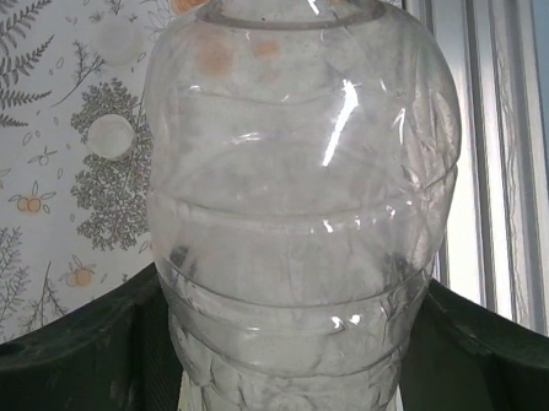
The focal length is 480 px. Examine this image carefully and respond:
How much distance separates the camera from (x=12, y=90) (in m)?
0.345

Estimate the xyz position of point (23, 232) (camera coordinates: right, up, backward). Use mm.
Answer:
(-170, -18, -328)

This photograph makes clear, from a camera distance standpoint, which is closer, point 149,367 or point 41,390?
point 41,390

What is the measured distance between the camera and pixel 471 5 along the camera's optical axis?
1.115 feet

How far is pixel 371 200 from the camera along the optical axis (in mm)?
75

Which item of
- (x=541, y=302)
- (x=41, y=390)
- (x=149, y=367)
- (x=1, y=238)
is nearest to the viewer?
(x=41, y=390)

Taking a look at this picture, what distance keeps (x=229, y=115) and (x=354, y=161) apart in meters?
0.020

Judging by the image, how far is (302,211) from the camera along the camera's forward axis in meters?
0.074

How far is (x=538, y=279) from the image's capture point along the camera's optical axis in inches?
12.09

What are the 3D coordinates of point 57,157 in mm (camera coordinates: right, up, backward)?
(-151, 33, -335)

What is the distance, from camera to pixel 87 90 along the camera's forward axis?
342 millimetres

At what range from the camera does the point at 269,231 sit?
75 mm

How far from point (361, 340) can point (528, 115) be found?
0.303 metres

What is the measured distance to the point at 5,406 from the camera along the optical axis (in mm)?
55

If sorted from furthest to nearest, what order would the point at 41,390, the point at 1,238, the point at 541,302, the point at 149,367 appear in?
the point at 1,238 → the point at 541,302 → the point at 149,367 → the point at 41,390

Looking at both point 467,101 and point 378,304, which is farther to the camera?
point 467,101

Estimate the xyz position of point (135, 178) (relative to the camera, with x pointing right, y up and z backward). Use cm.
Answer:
(-9.5, 1.9, -33.0)

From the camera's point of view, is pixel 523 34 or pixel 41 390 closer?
pixel 41 390

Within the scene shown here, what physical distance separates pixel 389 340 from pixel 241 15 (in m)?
0.061

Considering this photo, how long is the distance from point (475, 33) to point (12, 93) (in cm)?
33.3

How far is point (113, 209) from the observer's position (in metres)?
0.327

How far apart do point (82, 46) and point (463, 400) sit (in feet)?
1.153
